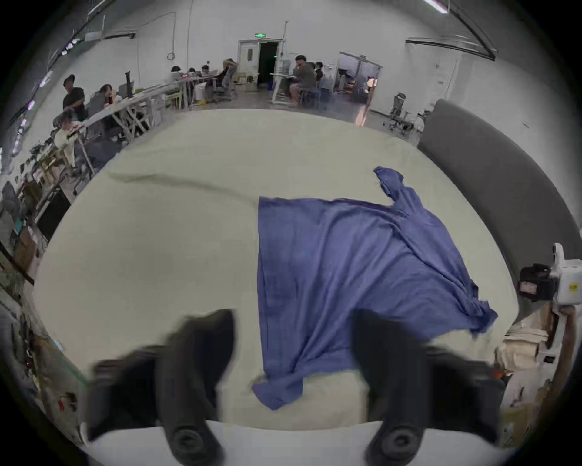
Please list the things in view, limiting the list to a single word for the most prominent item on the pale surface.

Garment

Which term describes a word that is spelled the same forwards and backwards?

A palindrome

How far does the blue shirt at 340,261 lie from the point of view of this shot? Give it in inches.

12.2 in

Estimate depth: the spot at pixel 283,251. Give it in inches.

12.3 in

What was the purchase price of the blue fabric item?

The photo cannot show that.

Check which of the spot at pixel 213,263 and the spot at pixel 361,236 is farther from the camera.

The spot at pixel 361,236

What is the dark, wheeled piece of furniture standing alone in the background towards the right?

An office chair

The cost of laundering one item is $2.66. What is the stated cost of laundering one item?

The stated cost is $2.66.

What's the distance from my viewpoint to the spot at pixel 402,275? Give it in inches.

11.9 in

